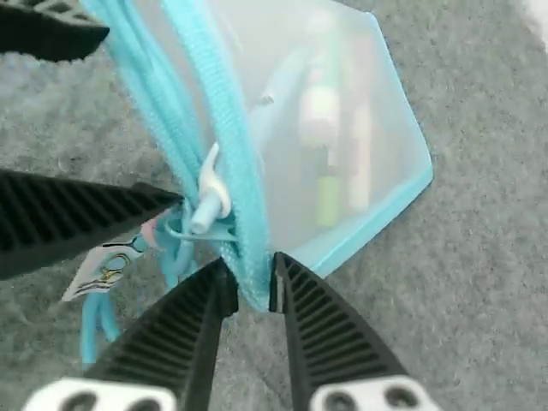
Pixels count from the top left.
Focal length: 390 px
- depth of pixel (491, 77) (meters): 0.30
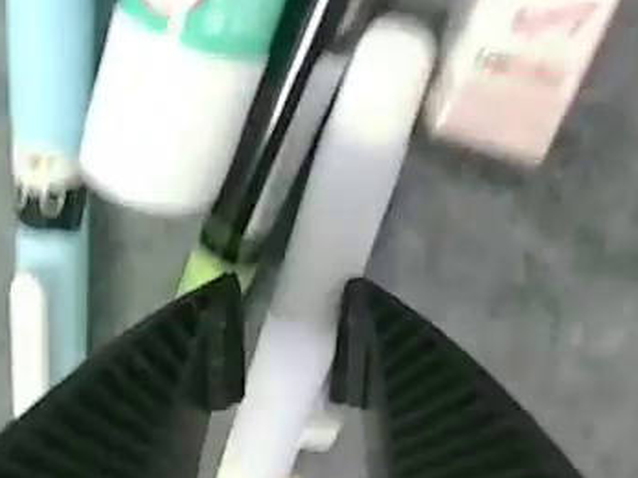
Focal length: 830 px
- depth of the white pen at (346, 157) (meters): 0.11
